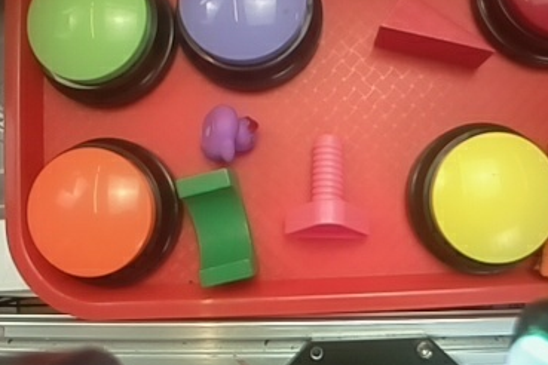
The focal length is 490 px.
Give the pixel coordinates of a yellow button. 489,198
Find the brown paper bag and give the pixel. No brown paper bag in this image.
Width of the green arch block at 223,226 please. 1.2 inches.
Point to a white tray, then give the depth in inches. Not visible.
